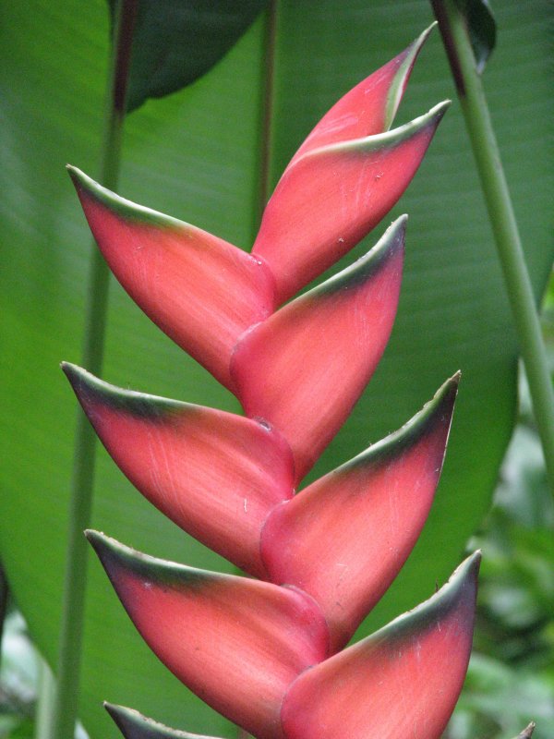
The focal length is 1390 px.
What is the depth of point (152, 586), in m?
0.585
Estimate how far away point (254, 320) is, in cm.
64.7
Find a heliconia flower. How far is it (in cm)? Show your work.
Position in the image: (260, 491)
Opposite edges: (91, 422), (415, 536)
Apparent size = sqrt((415 - 91)^2 + (536 - 422)^2) = 343 px
Actual size: about 15.0 cm
Distance from the camera = focal length * actual size / apparent size = 1390 * 15.0 / 343 = 60.8 cm
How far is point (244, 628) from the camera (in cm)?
58.4
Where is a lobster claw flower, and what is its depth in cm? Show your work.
Position in the image: (287, 232)
Opposite edges: (140, 304), (445, 107)
Apparent size = sqrt((445 - 140)^2 + (304 - 107)^2) = 363 px
Actual size: about 17.1 cm
Distance from the camera = focal length * actual size / apparent size = 1390 * 17.1 / 363 = 65.5 cm
